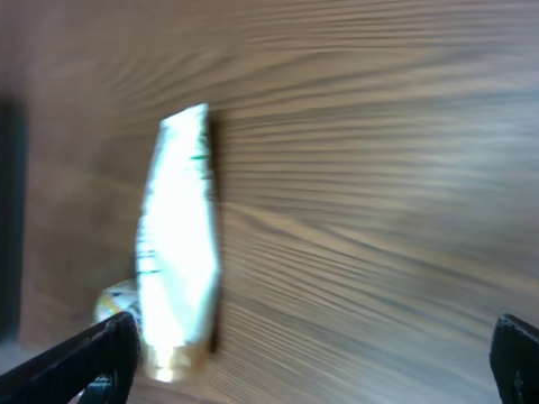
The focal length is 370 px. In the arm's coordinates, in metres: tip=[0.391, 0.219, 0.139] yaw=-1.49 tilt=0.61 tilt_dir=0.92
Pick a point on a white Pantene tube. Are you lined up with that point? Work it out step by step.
White Pantene tube: pixel (177, 268)
Spot straight below the gripper: (424, 250)
Offset right in the image ≈ -0.180 m
Offset up in the image ≈ -0.025 m
Image right, in the arm's axes = (cos(yaw), sin(yaw)) = (cos(-1.49), sin(-1.49)) = (0.081, -0.997)
Image up, in the arm's axes = (-sin(yaw), cos(yaw)) = (0.997, 0.081)
Move = offset right × image right + offset up × image up = -0.180 × (0.081, -0.997) + (-0.025) × (0.997, 0.081) = (-0.040, 0.177) m
Target = tip + move = (0.391, 0.219) + (-0.040, 0.177) = (0.351, 0.396) m
Distance to move = √((-0.040)² + 0.177²) = 0.181 m
Lined up (within 0.02 m)? 0.181 ≥ 0.02, so no
